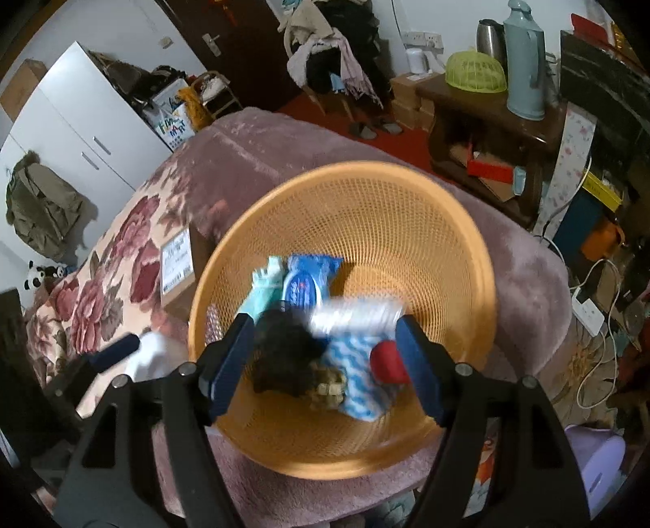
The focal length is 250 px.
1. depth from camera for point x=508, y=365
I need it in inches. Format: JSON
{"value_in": 7.2}
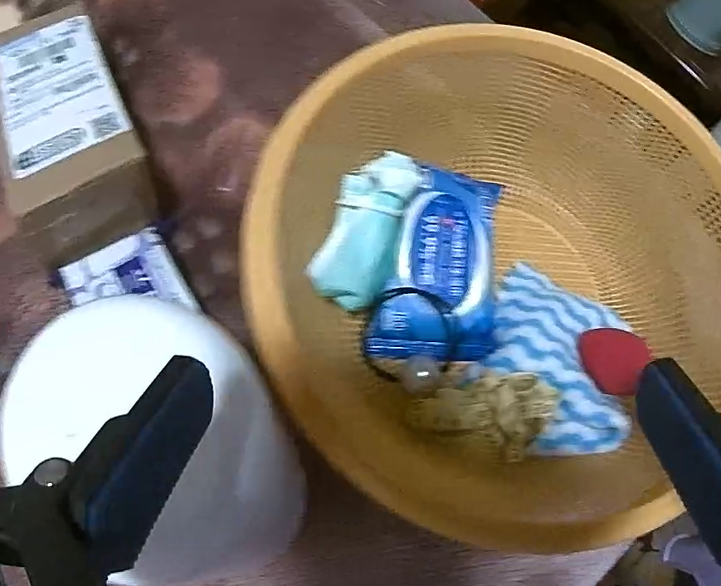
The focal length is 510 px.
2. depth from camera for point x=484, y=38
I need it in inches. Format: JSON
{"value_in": 10.4}
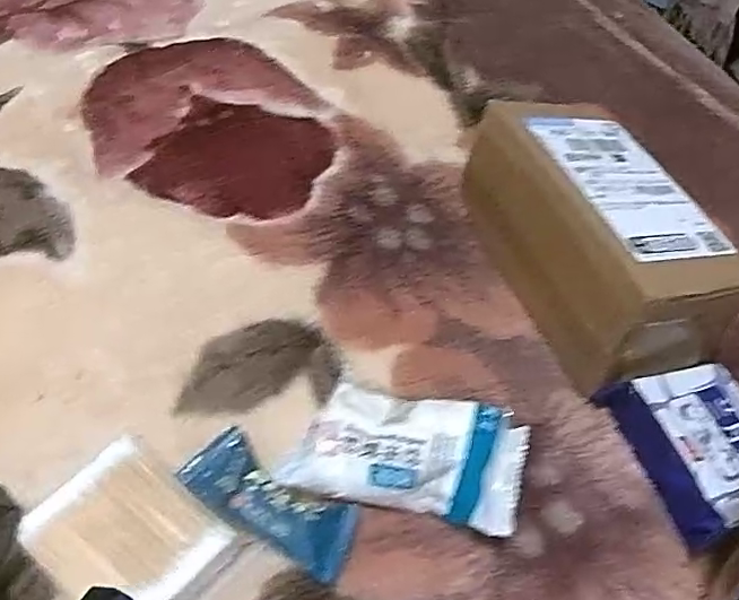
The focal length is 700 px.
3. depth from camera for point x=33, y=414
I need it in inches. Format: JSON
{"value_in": 12.1}
